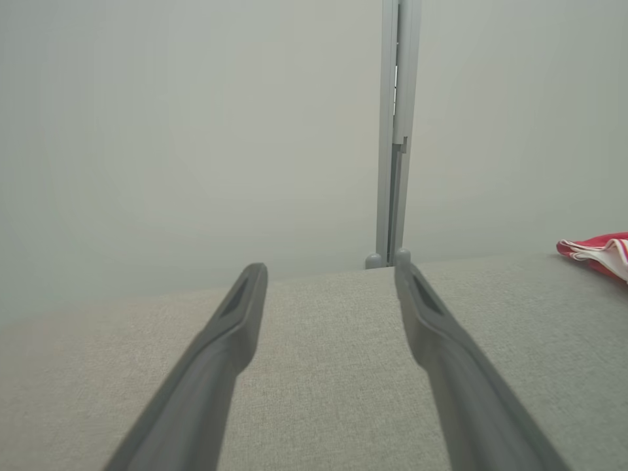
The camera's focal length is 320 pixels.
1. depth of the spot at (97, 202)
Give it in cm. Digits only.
59.9
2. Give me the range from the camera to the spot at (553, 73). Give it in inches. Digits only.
24.4
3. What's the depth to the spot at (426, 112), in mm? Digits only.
626
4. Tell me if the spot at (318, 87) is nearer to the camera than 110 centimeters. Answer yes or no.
yes
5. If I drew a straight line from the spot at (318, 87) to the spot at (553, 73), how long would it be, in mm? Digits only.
498
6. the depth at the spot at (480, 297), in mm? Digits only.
332
